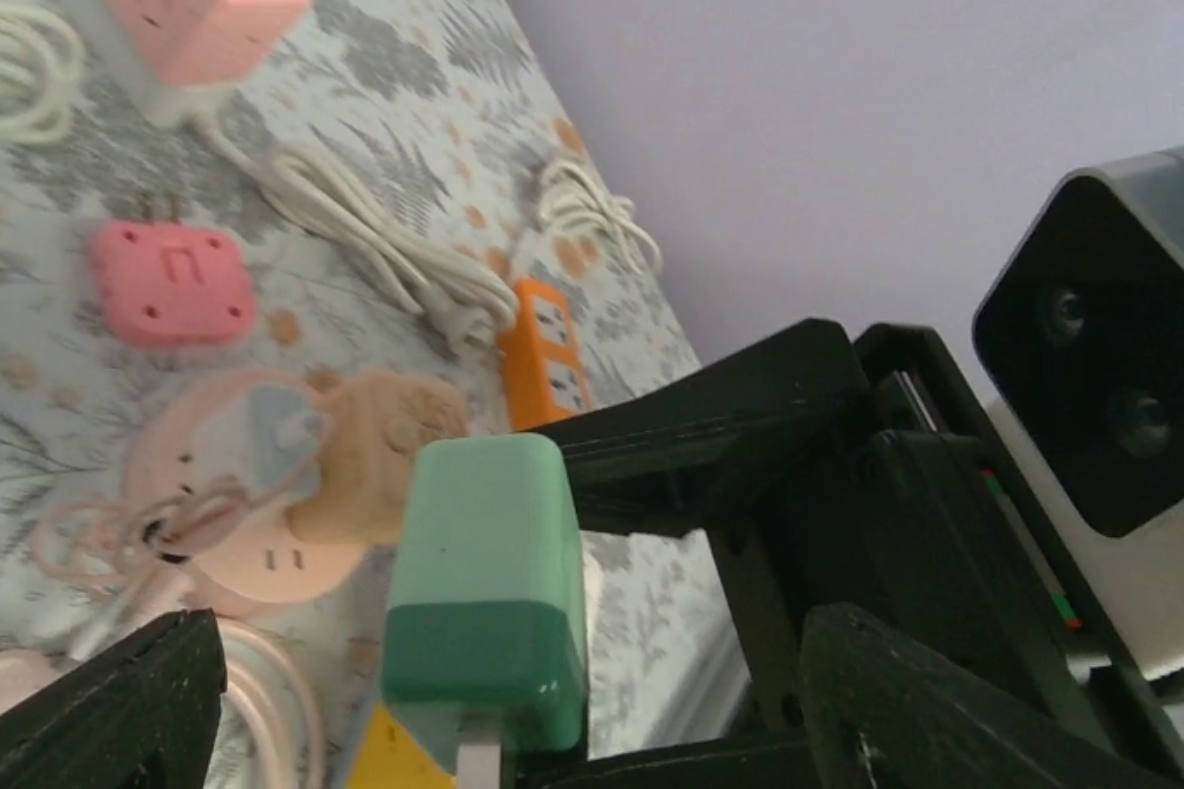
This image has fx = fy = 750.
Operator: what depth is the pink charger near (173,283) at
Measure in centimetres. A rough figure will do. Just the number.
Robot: 32
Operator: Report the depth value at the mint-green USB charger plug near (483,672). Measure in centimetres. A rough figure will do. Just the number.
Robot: 10
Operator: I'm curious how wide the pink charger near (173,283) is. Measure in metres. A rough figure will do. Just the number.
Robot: 0.07
